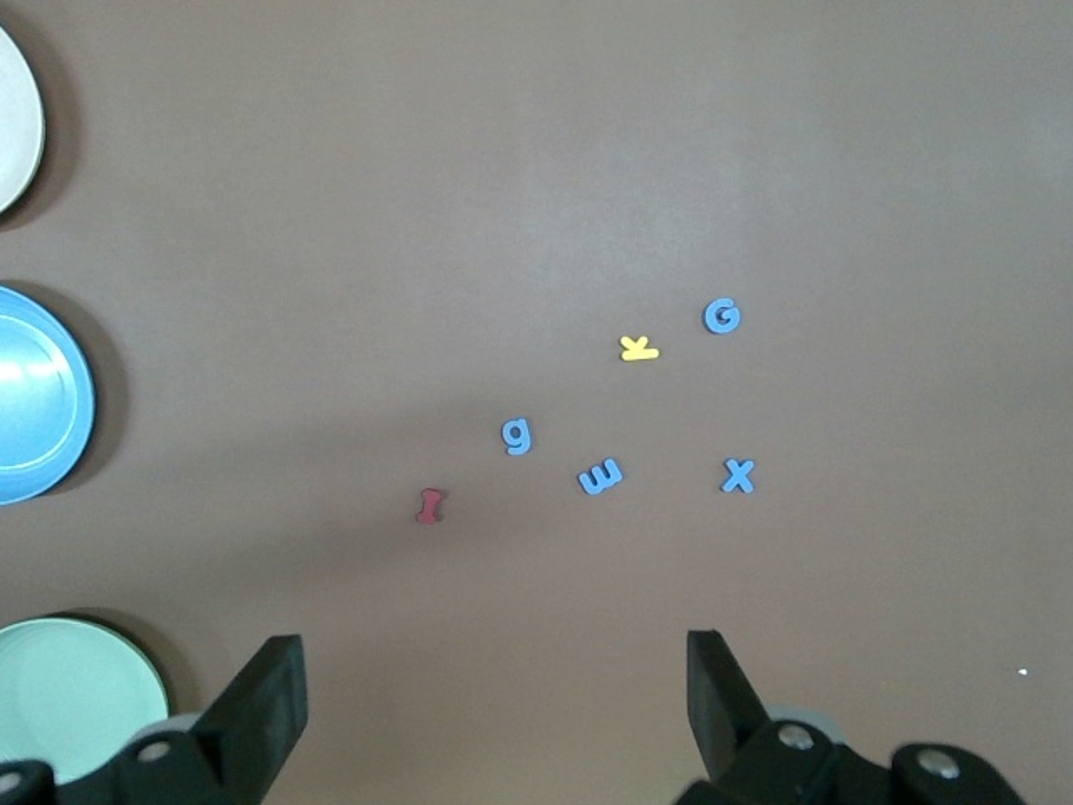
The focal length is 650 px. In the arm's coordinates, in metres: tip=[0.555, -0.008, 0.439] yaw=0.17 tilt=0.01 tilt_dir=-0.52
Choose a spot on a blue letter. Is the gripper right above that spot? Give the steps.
Blue letter: at (515, 428)
Where the gripper would land: (518, 409)
Offset right in the image ≈ -0.003 m
Offset up in the image ≈ -0.017 m
Image right, in the arm's axes = (cos(yaw), sin(yaw)) = (cos(0.17), sin(0.17)) = (0.986, 0.169)
Image up, in the arm's axes = (-sin(yaw), cos(yaw)) = (-0.169, 0.986)
Move = offset right × image right + offset up × image up = -0.003 × (0.986, 0.169) + (-0.017) × (-0.169, 0.986) = (0.000, -0.017) m
Target = tip + move = (0.555, -0.008) + (0.000, -0.017) = (0.555, -0.025) m
Length of the move = √(0.000² + (-0.017)²) = 0.017 m
Lined up (within 0.02 m)? 0.017 < 0.02, so yes
